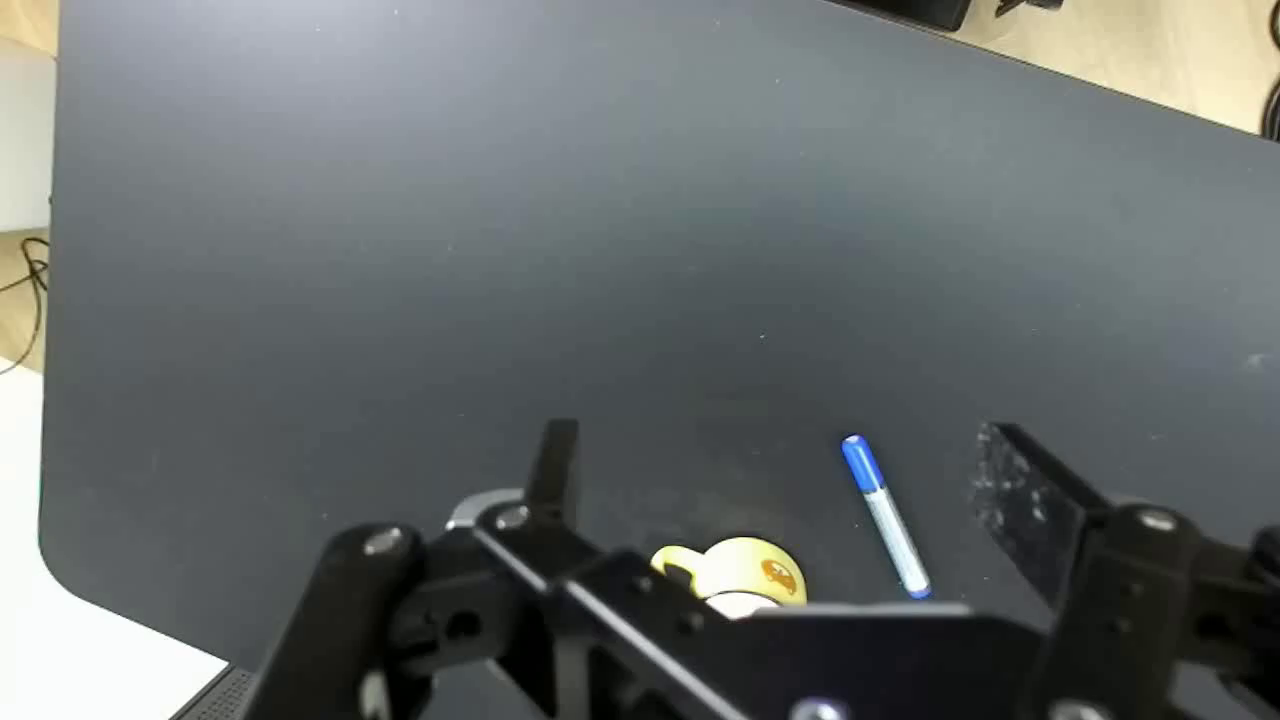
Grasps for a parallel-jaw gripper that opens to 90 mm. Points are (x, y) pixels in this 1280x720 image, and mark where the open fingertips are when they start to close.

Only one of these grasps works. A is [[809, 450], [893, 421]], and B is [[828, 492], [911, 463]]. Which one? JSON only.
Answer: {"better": "B", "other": "off_balance"}

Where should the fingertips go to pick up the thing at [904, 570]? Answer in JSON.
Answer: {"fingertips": [[862, 520], [910, 504]]}

